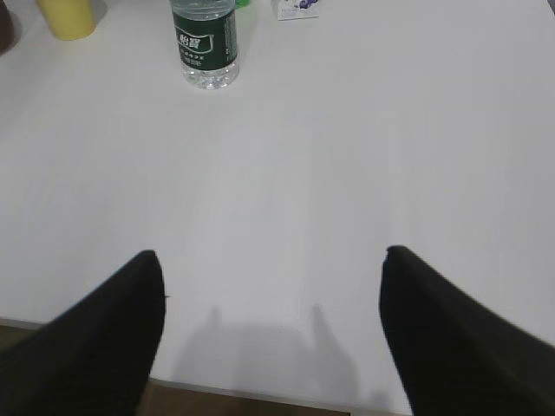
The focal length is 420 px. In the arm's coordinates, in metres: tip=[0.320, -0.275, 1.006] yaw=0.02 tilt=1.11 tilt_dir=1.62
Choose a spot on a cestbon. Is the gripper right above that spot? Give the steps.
Cestbon: pixel (205, 44)
Going straight down, the gripper lands at: (284, 415)
Gap right in the image ≈ -0.061 m
Gap up in the image ≈ 0.286 m
Image right, in the arm's axes = (cos(yaw), sin(yaw)) = (cos(0.02), sin(0.02)) = (1.000, 0.020)
Image up, in the arm's axes = (-sin(yaw), cos(yaw)) = (-0.020, 1.000)
Move = gap right × image right + gap up × image up = -0.061 × (1.000, 0.020) + 0.286 × (-0.020, 1.000) = (-0.067, 0.285) m
Goal = tip + move = (0.320, -0.275) + (-0.067, 0.285) = (0.253, 0.010) m
Distance to move = √((-0.067)² + 0.285²) = 0.293 m
Lined up (within 0.02 m)? 0.293 ≥ 0.02, so no
